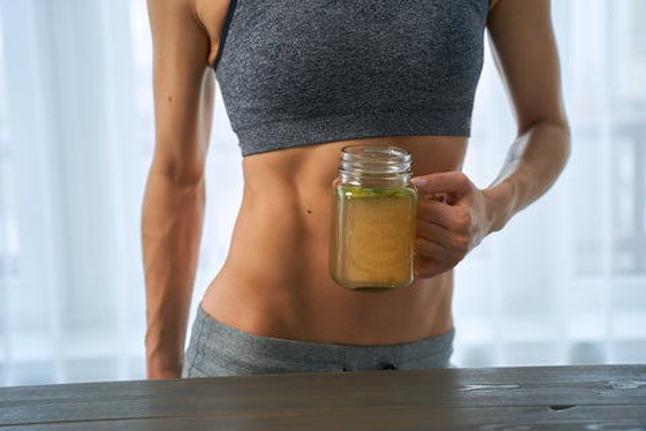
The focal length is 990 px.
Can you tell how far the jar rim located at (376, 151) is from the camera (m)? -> 0.927 meters.
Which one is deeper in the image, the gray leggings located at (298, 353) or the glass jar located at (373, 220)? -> The gray leggings.
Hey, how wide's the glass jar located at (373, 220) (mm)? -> 77 millimeters.
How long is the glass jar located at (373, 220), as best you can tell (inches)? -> 5.2 inches.
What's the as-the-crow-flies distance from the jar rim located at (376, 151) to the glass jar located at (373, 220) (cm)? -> 6.9 centimeters.
